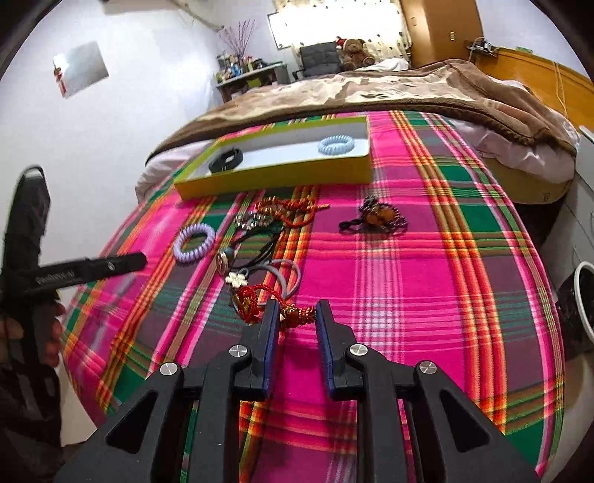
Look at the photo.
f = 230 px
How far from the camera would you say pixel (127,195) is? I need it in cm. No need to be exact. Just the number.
122
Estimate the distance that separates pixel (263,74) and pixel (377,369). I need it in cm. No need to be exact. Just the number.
284
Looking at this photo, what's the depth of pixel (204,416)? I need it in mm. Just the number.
43
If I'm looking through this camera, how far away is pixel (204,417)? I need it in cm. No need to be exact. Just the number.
4
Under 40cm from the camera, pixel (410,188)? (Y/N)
Y
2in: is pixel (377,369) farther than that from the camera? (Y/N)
Y
